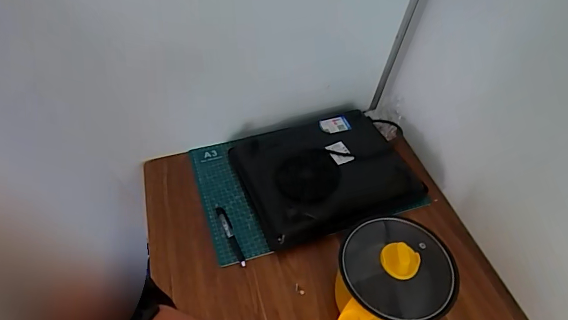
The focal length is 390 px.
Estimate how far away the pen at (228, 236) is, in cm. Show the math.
Opposite edges: (218, 206), (244, 267)
Real size across the line of sight ~ 12.5 cm
Size in the image = sqrt((244 - 218)**2 + (267 - 206)**2) = 66 px
Depth = focal length * real size / size in the image = 390 * 12.5 / 66 = 73.9 cm
